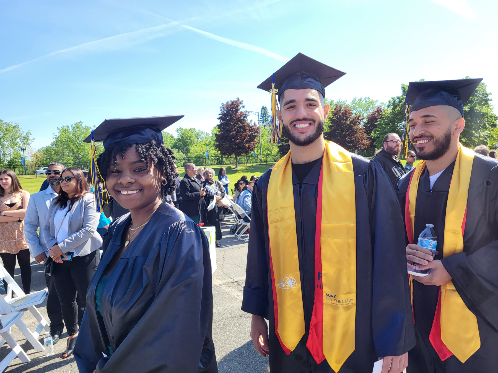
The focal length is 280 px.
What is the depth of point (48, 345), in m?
3.12
